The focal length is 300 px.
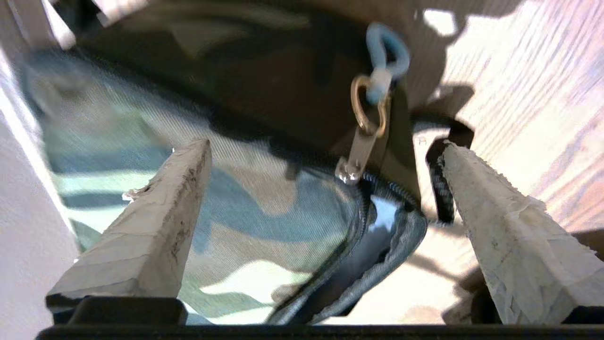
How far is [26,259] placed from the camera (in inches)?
15.98

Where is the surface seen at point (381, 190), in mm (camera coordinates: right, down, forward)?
(37, 9, 148)

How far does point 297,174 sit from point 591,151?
300 millimetres

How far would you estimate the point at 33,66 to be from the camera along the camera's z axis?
142 mm

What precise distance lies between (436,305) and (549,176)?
287 millimetres

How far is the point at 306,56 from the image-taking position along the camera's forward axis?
0.18 m

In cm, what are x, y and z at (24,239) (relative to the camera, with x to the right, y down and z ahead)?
(-36.5, 8.7, 39.1)

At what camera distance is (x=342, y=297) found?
221 mm

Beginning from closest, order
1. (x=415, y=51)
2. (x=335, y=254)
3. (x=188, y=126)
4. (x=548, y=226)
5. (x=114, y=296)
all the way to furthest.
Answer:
1. (x=114, y=296)
2. (x=548, y=226)
3. (x=188, y=126)
4. (x=335, y=254)
5. (x=415, y=51)

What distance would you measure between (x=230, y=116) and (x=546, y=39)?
0.25 m

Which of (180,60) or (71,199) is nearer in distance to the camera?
(180,60)

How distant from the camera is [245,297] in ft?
0.80

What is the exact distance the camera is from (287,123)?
5.88 inches

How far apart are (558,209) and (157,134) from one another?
39.4 centimetres

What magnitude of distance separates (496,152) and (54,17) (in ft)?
1.54

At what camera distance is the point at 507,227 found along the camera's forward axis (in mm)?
81

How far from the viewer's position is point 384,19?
0.25 meters

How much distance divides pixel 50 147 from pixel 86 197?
0.142ft

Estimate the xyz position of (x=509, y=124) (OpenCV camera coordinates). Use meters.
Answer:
(0.192, -0.044, 0.281)

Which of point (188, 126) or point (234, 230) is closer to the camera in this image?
point (188, 126)

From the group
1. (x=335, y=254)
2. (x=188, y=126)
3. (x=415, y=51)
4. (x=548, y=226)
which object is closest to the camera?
(x=548, y=226)

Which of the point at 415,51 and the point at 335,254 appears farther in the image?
the point at 415,51

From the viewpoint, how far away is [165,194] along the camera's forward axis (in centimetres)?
8.7
